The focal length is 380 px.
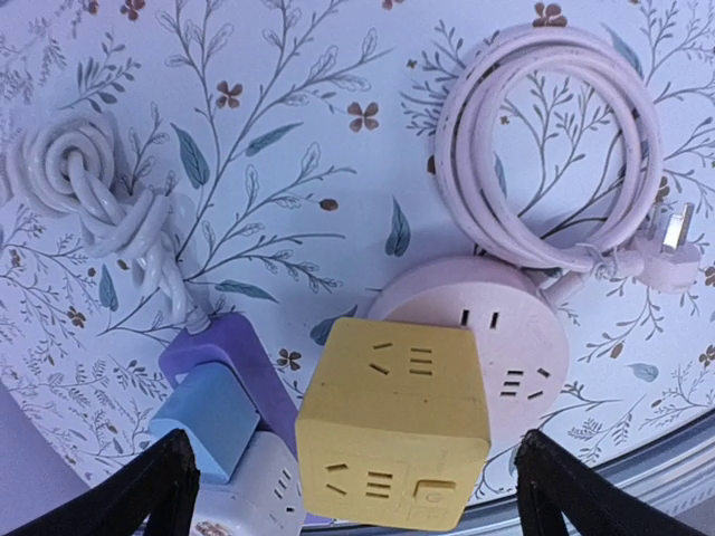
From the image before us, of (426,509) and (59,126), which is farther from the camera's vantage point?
(59,126)

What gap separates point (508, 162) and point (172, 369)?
0.193 meters

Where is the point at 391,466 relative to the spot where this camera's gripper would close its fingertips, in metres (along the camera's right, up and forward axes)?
(0.011, -0.010, 0.013)

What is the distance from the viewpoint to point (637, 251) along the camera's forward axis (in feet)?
0.449

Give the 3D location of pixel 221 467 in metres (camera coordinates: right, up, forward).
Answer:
(-0.057, -0.088, 0.141)

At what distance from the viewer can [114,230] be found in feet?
0.473

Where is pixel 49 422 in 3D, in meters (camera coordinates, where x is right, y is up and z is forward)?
(-0.328, -0.173, 0.295)

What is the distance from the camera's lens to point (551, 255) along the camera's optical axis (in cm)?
14.5

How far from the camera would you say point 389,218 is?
16.8 cm

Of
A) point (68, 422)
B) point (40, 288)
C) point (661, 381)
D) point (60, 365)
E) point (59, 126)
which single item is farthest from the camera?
point (68, 422)

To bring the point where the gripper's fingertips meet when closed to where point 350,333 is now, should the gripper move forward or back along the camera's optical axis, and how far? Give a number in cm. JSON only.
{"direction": "forward", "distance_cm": 5.1}

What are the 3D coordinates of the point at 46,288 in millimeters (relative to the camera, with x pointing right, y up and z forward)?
(-228, -20, 219)

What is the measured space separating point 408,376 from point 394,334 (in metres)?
0.025

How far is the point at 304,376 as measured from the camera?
0.208 meters

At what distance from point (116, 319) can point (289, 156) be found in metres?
0.162

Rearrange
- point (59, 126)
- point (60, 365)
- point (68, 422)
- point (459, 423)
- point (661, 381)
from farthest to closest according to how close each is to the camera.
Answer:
point (68, 422) > point (60, 365) > point (661, 381) > point (59, 126) > point (459, 423)

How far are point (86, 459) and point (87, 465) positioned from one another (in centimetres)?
1.3

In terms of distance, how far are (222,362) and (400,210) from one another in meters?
0.110

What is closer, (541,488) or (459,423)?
(541,488)

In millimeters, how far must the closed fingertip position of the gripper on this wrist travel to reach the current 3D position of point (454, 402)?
36

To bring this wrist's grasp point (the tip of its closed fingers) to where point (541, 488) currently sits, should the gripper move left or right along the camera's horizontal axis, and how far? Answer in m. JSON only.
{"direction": "right", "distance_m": 0.048}

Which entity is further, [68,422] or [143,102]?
[68,422]

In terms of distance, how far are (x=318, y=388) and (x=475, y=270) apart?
80mm

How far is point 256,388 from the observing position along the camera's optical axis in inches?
7.13

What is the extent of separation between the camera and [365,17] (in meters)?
0.136

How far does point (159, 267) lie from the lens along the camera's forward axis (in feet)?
0.518

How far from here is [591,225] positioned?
15.6 centimetres
